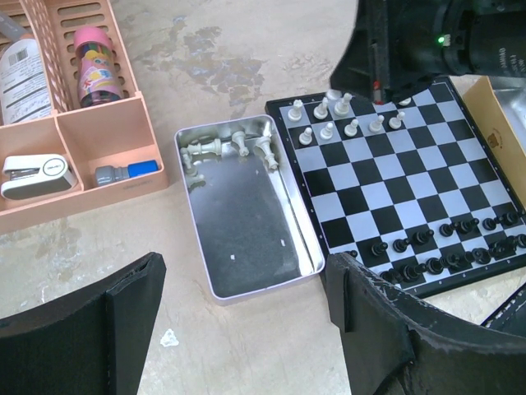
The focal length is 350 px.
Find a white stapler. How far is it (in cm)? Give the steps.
Position in the image: (41, 176)
Edges: (37, 155), (39, 195)
Span in the image = √((39 - 37)² + (195 - 155)²) = 40 px
Actual span ≈ 4.0 cm
Depth = focal length × actual span / span in the image = 350 × 4.0 / 40 = 35.0 cm
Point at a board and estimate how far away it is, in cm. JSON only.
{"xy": [392, 183], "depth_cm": 43.2}
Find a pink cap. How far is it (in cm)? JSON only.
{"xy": [87, 34], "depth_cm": 42.7}
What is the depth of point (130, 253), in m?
0.377
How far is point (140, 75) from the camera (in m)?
0.469
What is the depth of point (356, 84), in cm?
32.8
